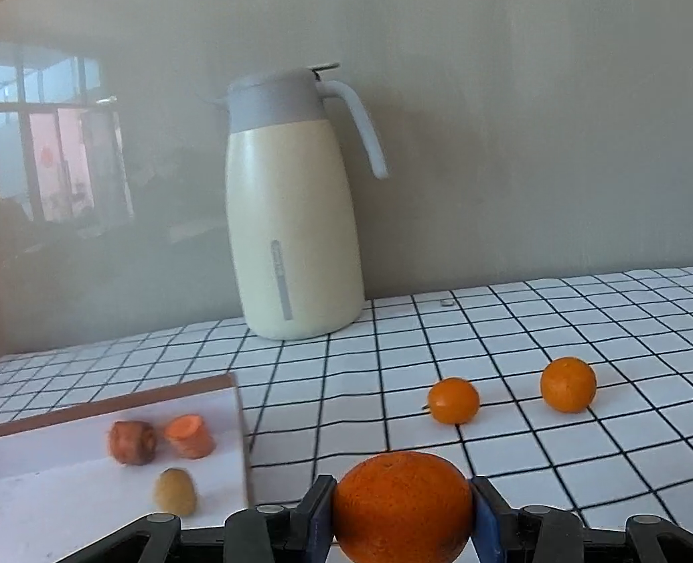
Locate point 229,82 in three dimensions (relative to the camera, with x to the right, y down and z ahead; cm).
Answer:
(-14.5, -24.6, 56.9)

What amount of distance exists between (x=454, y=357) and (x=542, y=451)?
0.152 meters

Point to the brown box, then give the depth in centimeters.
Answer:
(70, 415), 32.0 centimeters

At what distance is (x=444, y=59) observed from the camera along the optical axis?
1.828 ft

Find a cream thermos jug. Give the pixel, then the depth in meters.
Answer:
(294, 219), 0.482 meters

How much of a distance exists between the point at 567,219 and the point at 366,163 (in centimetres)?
26.3

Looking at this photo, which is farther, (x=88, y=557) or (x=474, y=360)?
(x=474, y=360)

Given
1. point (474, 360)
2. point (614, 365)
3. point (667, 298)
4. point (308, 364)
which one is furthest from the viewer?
point (667, 298)

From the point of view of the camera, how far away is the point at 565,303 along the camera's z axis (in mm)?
512

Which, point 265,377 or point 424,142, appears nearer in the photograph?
point 265,377

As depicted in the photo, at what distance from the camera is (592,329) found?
1.445 ft

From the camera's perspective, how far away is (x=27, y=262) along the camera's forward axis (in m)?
0.622

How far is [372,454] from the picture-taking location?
0.304 m

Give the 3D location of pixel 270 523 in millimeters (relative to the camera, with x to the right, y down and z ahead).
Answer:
(-18, 51, 98)

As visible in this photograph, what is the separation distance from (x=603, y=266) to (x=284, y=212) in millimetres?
423

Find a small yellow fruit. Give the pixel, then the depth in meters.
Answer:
(173, 489), 0.254 meters

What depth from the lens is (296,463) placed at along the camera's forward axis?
307 millimetres

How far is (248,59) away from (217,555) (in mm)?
584

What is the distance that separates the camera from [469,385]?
12.68 inches

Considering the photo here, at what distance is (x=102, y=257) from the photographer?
62.1 cm
